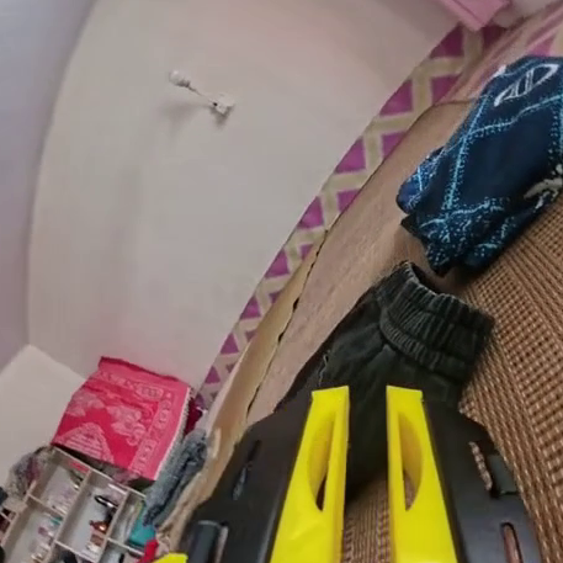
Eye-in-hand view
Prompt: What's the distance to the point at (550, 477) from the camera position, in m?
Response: 0.14 meters.

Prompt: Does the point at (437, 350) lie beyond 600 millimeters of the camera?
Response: No.

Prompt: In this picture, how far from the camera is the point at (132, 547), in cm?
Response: 248 centimeters.

